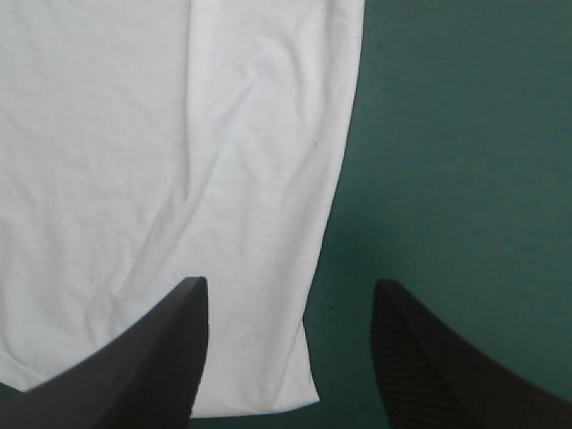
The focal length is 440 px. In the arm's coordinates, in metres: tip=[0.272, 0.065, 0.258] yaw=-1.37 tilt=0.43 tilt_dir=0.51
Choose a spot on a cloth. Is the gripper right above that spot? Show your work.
Cloth: at (173, 130)
Where the gripper would land: (322, 254)
Error right in the image ~ -0.106 m
Error up in the image ~ 0.085 m
Image right, in the arm's axes = (cos(yaw), sin(yaw)) = (cos(-1.37), sin(-1.37)) = (0.199, -0.980)
Image up, in the arm's axes = (-sin(yaw), cos(yaw)) = (0.980, 0.199)
Move = error right * image right + error up * image up = -0.106 * (0.199, -0.980) + 0.085 * (0.980, 0.199) = (0.062, 0.121) m
Target = tip + move = (0.272, 0.065) + (0.062, 0.121) = (0.334, 0.186) m
Distance to move = sqrt(0.062**2 + 0.121**2) = 0.136 m
Lined up (within 0.02 m)? 0.136 >= 0.02, so no
